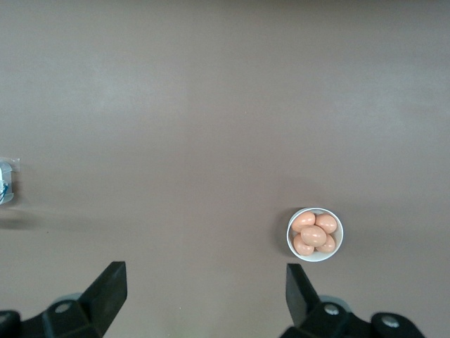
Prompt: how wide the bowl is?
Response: 4.7 in

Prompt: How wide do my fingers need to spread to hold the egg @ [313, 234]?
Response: 1.9 in

